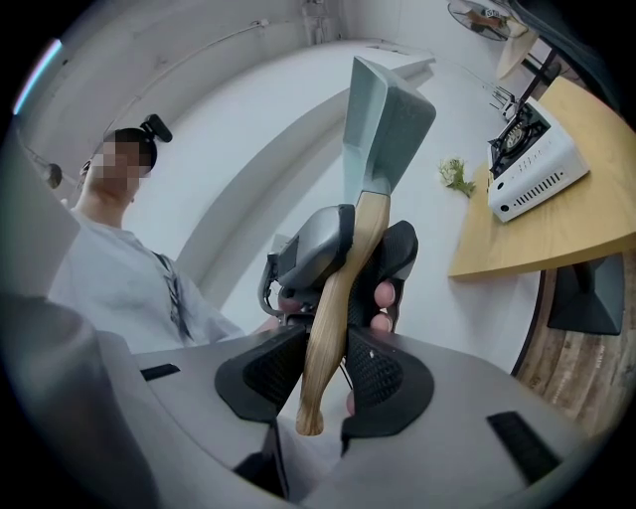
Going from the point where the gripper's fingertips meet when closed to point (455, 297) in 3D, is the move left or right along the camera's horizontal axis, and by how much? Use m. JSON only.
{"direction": "right", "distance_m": 0.480}

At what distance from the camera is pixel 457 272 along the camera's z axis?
0.393m

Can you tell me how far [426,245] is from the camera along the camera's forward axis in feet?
1.490

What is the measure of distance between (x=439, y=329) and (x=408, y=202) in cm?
46.3

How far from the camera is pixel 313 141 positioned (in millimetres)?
584

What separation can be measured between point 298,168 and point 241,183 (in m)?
0.242

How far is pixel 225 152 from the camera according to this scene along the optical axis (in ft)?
1.471

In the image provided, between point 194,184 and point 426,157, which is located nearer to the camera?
point 194,184

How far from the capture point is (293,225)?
0.512 metres

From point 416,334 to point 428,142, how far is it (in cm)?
85.9

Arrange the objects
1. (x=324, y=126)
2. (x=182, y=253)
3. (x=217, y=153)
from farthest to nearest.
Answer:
1. (x=324, y=126)
2. (x=217, y=153)
3. (x=182, y=253)

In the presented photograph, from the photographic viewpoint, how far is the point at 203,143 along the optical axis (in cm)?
50.9

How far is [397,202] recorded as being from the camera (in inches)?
19.52

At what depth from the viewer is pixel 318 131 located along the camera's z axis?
0.564 m

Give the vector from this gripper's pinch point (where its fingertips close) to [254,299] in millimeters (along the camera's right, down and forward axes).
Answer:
(-216, 109, 365)

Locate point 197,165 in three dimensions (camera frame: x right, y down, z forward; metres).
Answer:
(-0.508, -0.356, 0.464)

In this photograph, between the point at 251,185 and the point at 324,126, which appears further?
the point at 324,126

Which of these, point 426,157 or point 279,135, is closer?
point 279,135

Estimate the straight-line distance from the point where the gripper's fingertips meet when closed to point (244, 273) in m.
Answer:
0.467

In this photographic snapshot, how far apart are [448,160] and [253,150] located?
0.738 metres

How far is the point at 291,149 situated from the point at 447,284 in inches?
30.01

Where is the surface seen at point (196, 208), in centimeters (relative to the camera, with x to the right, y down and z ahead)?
(-40.5, -14.2, 39.7)

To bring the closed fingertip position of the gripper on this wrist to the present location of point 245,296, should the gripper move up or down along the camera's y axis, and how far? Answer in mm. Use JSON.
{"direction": "down", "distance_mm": 102}

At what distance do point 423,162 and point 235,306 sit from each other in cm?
96.0

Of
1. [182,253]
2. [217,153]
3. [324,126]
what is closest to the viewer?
[182,253]

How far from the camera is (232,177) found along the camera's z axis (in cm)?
40.2

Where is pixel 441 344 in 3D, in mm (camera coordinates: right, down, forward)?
(420, 322, 388)
